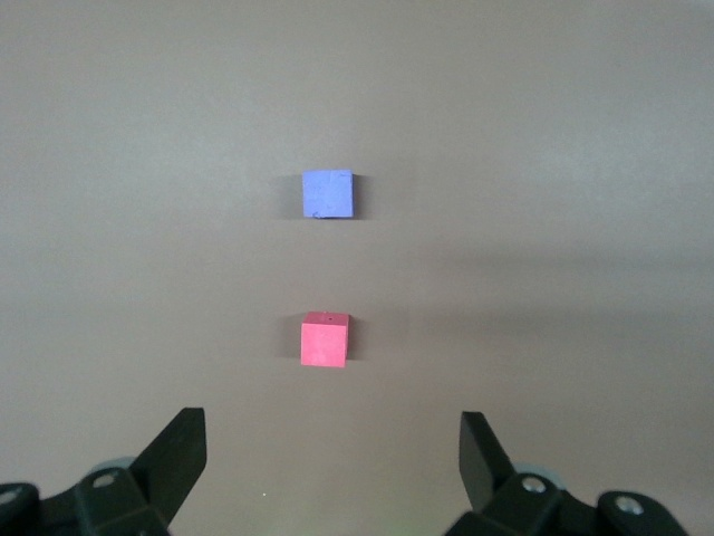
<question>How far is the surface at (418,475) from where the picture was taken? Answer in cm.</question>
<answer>about 66.9 cm</answer>
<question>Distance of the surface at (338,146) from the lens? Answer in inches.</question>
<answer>about 23.4 in</answer>
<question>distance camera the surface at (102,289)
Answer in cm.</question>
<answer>about 63.4 cm</answer>
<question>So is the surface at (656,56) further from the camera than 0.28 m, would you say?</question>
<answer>yes</answer>
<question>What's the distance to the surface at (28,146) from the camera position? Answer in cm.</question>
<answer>about 60.3 cm</answer>
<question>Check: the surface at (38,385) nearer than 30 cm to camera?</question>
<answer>no</answer>
